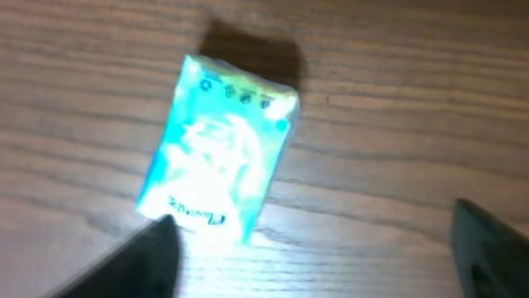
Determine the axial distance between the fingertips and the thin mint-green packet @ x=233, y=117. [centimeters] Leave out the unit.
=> 6.5
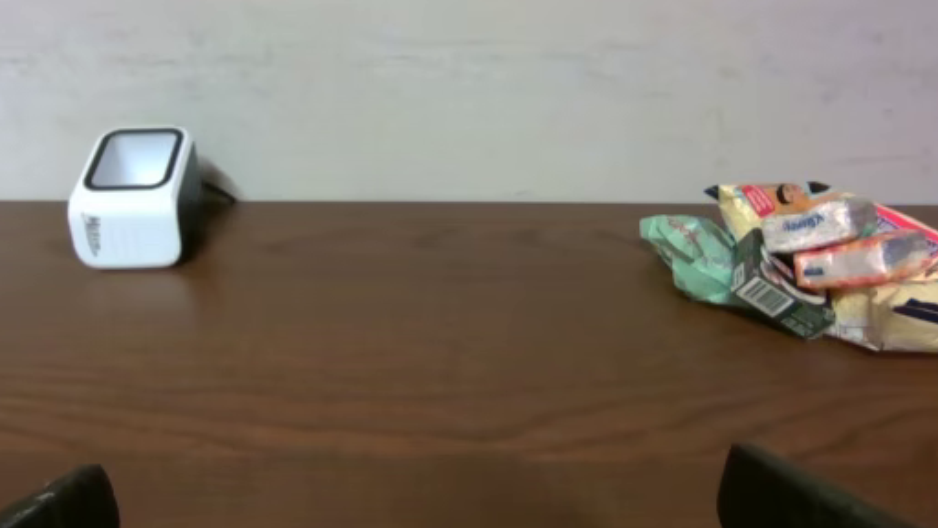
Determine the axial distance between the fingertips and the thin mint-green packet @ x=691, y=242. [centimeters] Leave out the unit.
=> 37.0
